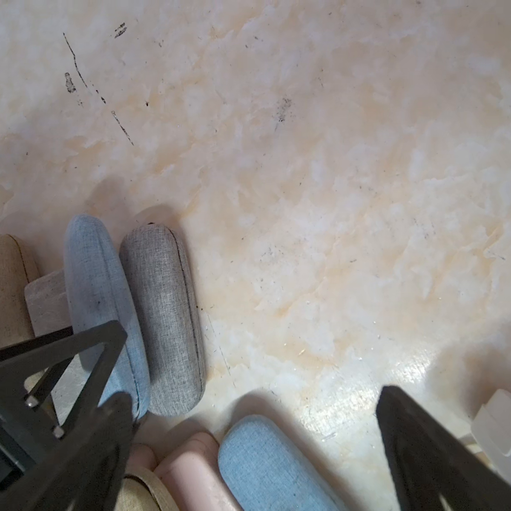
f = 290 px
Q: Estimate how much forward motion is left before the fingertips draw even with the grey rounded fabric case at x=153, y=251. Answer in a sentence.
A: In the pointing direction, the distance still to close between the jaws and the grey rounded fabric case at x=153, y=251 is 6.6 inches.
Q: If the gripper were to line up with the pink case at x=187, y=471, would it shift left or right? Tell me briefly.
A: The pink case at x=187, y=471 lies to the gripper's left.
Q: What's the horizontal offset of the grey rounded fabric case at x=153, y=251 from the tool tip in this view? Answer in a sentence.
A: Compared with the fingertips, the grey rounded fabric case at x=153, y=251 sits off to the side by 3.6 inches to the left.
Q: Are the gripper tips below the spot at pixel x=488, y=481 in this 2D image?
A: No.
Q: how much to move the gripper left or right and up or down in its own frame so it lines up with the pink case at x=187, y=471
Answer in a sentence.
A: Move the gripper 2.3 inches to the left and 7.2 inches down.
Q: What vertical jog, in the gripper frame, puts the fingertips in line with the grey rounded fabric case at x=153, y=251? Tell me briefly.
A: The gripper should go 1.0 inches down.
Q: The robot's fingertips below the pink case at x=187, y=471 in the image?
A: No.
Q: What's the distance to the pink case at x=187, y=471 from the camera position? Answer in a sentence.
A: Relative to the camera, the pink case at x=187, y=471 sits at a depth of 9.8 inches.
